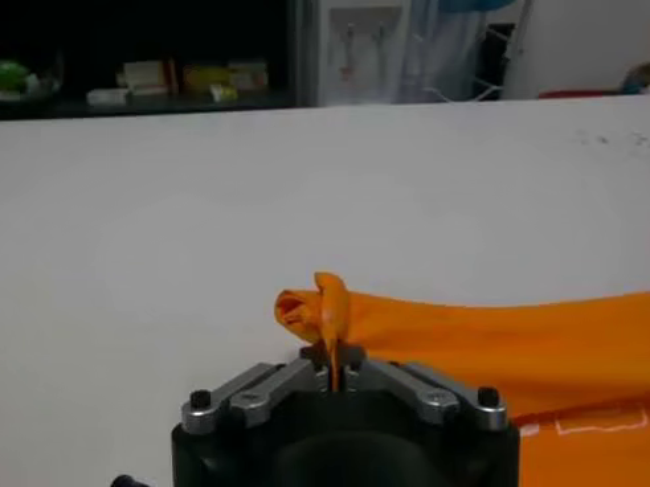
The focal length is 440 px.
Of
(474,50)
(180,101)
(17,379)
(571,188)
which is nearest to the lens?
(17,379)

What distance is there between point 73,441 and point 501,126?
1.939 feet

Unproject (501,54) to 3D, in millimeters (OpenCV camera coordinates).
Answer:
(683, -732, 1711)

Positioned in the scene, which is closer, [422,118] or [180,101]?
[422,118]

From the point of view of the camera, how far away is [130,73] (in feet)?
5.015

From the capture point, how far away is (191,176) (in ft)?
1.538

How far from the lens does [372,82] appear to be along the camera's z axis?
4.960 ft

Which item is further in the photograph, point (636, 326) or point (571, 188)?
point (571, 188)

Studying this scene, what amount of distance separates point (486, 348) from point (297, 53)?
1.504m

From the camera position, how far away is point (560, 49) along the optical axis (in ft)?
6.447

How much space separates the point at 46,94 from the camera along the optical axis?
1.438 metres

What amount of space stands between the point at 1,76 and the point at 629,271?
5.612 feet

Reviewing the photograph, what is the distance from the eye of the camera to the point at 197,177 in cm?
46.9

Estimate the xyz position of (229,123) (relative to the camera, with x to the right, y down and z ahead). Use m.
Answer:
(-0.129, -0.161, 0.583)

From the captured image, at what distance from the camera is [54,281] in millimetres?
335

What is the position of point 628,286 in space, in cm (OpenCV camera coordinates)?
(24.3, 3.5, 35.4)

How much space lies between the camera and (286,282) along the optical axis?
0.344 metres

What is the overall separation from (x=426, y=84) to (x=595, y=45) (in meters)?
0.792

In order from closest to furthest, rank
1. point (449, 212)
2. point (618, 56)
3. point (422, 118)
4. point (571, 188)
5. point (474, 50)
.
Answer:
point (449, 212), point (571, 188), point (422, 118), point (474, 50), point (618, 56)

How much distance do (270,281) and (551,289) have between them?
8.75 inches

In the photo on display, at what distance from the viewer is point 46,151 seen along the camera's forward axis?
1.659ft

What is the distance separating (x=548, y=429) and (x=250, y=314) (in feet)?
0.674
